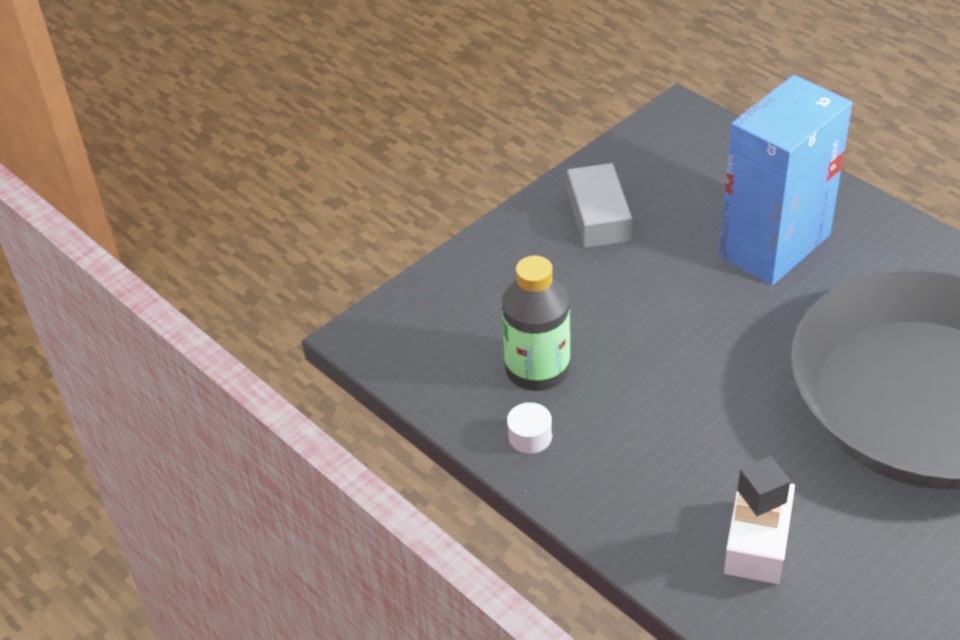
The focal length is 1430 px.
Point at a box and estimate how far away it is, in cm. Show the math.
Location: (783, 178)
Opposite edges: (763, 280), (797, 77)
Span in the image = sqrt((797 - 763)^2 + (280 - 77)^2) = 206 px
True span ≈ 19.1 cm
Depth = focal length * true span / span in the image = 1430 * 19.1 / 206 = 132.6 cm
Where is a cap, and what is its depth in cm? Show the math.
Location: (529, 428)
Opposite edges: (529, 403), (529, 452)
Span in the image = 452 - 403 = 49 px
True span ≈ 4.3 cm
Depth = focal length * true span / span in the image = 1430 * 4.3 / 49 = 125.5 cm
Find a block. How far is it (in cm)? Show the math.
Location: (599, 205)
Opposite edges: (574, 212), (624, 197)
Span in the image = sqrt((624 - 574)^2 + (212 - 197)^2) = 52 px
True span ≈ 5.2 cm
Depth = focal length * true span / span in the image = 1430 * 5.2 / 52 = 143.0 cm
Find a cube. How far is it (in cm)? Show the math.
Location: (764, 486)
Opposite edges: (754, 463), (774, 508)
Span in the image = sqrt((774 - 754)^2 + (508 - 463)^2) = 49 px
True span ≈ 3.7 cm
Depth = focal length * true span / span in the image = 1430 * 3.7 / 49 = 108.0 cm
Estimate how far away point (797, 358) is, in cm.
123.6
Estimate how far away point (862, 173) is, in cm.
288.6
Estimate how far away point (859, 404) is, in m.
1.24
